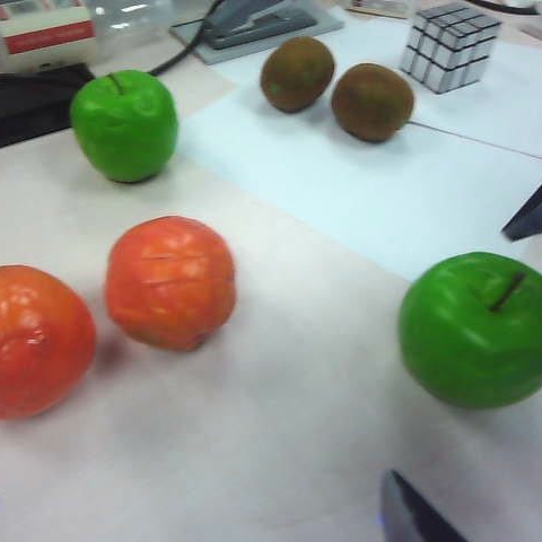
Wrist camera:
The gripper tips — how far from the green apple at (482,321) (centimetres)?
I'd put it at 20.2 cm.

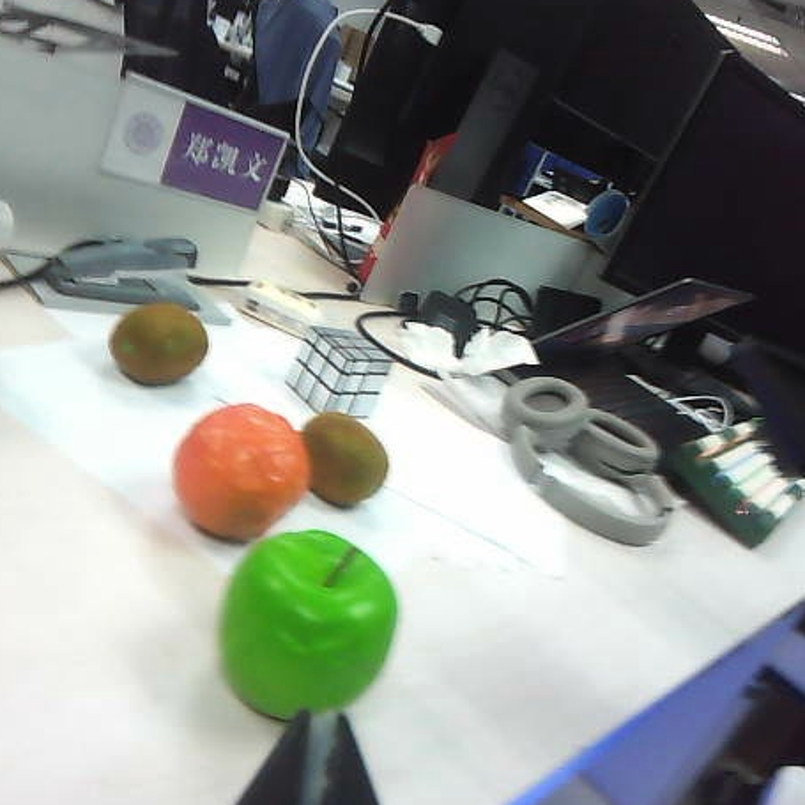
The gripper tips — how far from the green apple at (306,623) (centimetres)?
I'd put it at 24.7 cm.

